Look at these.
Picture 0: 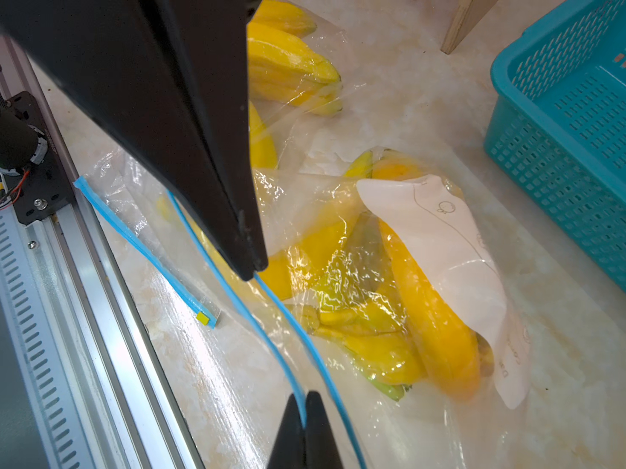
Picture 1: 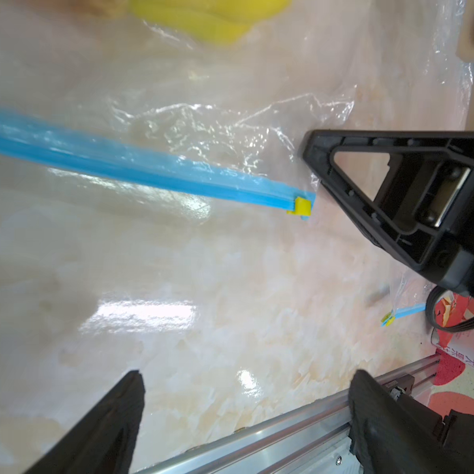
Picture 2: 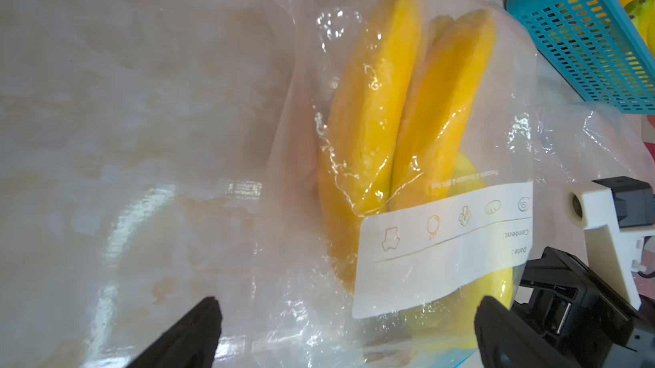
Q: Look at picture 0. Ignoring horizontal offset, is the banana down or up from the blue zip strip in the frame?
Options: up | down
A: up
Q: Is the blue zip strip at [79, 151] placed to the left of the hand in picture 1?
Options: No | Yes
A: Yes
